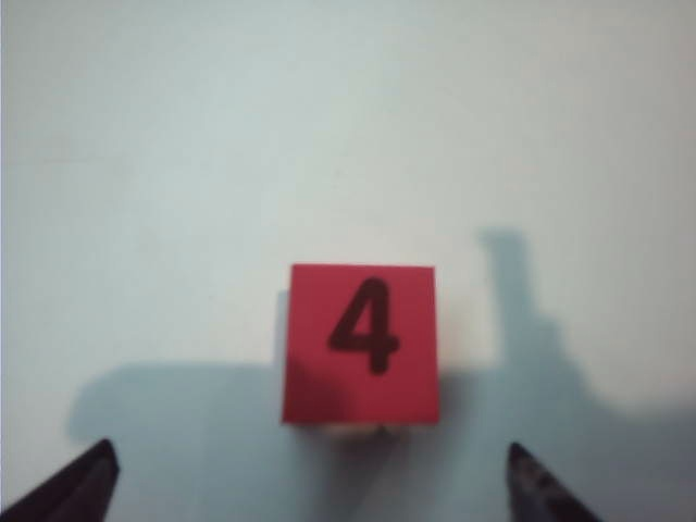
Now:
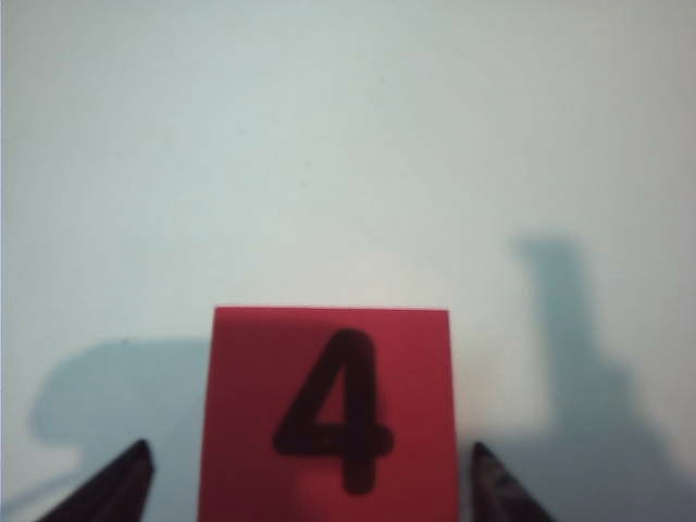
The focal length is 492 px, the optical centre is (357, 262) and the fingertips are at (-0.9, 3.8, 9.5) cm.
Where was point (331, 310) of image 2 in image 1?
[363, 266]
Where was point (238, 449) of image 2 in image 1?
[307, 346]
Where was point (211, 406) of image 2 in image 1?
[291, 322]
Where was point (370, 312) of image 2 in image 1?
[386, 267]
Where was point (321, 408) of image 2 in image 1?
[356, 324]
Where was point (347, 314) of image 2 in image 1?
[372, 269]
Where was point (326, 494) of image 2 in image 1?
[359, 375]
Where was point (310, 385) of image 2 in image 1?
[350, 310]
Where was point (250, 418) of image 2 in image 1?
[314, 329]
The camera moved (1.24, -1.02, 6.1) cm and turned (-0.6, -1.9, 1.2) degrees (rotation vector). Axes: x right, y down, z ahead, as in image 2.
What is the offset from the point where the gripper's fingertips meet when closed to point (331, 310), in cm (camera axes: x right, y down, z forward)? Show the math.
Match in image 1: (363, 266)
Lens distortion: small
Without the rotation = (363, 266) rotated by (0.6, 1.9, -1.2) degrees = (379, 261)
Disparity in y = 261 − 310 = -49 px
Pixels from centre = 261 − 262 = -1 px
Depth = (focal length × move down − pixels from centre × move ahead) ÷ disparity = (492 × (-1.02) − (-1) × 6.1) ÷ (-49) = (-501.84 − (-6.1)) ÷ (-49) = -495.74 ÷ (-49) = 10.1 cm
Right of the camera = (x − centre x) × depth ÷ focal length = (331 − 357) × 10.1 ÷ 492 = -0.5 cm
Down from the camera = (y − centre y) × depth ÷ focal length = (310 − 262) × 10.1 ÷ 492 = 1.0 cm
From the fingertips = (right, down, depth) − fingertips = (-0.5, 1.0, 10.1) − (-0.9, 3.8, 9.5) = (0.4, -2.8, 0.6) cm
Between the fingers? no
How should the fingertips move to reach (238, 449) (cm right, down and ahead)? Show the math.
Match in image 1: (307, 346)
Lens distortion: small
Without the rotation = (307, 346) rotated by (0.6, 1.9, -1.2) degrees = (325, 341)
Disparity in y = 341 − 449 = -108 px
Pixels from centre = 341 − 262 = 79 px
Depth = (focal length × move down − pixels from centre × move ahead) ÷ disparity = (492 × (-1.02) − 79 × 6.1) ÷ (-108) = (-501.84 − 481.9) ÷ (-108) = -983.74 ÷ (-108) = 9.1 cm
Right of the camera = (x − centre x) × depth ÷ focal length = (238 − 357) × 9.1 ÷ 492 = -2.2 cm
Down from the camera = (y − centre y) × depth ÷ focal length = (449 − 262) × 9.1 ÷ 492 = 3.5 cm
From the fingertips = (right, down, depth) − fingertips = (-2.2, 3.5, 9.1) − (-0.9, 3.8, 9.5) = (-1.3, -0.3, -0.4) cm
Between the fingers? yes
